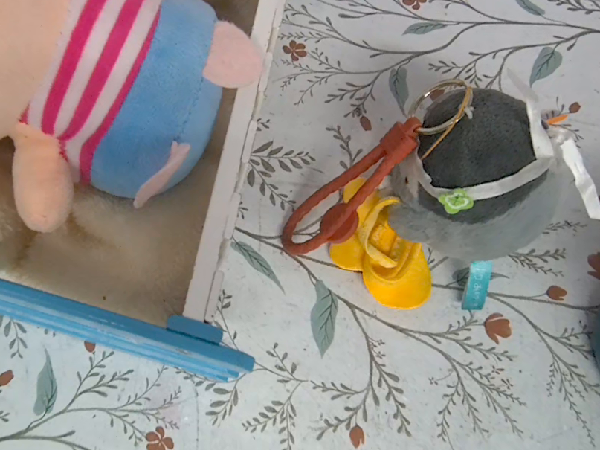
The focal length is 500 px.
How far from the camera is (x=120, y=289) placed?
0.640ft

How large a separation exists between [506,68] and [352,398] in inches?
8.93

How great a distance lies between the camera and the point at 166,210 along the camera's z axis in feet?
0.698

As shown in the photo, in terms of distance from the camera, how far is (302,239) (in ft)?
0.996

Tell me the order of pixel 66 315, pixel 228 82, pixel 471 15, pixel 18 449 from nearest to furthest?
pixel 66 315 → pixel 228 82 → pixel 18 449 → pixel 471 15

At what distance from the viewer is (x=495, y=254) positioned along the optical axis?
280 millimetres

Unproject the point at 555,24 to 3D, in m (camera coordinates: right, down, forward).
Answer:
(0.161, -0.123, 0.390)

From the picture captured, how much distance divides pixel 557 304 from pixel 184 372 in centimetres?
21.4

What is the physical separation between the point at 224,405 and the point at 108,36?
0.182 meters

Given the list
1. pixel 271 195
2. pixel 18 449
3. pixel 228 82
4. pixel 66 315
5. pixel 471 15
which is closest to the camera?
pixel 66 315

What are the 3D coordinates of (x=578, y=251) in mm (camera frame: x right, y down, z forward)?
(154, 16, 338)

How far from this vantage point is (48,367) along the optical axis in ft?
0.805

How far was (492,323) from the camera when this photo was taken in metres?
0.312

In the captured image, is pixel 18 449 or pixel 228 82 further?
pixel 18 449

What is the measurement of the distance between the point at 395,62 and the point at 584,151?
0.124 meters

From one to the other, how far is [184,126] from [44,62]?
0.055 meters

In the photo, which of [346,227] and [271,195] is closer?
[346,227]

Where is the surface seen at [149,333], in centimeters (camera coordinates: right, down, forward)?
(-5.5, 3.7, 17.3)

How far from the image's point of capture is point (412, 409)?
0.287 metres

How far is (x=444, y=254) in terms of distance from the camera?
0.288 m

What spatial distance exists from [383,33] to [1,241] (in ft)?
0.905

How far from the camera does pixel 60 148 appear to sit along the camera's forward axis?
18.1cm
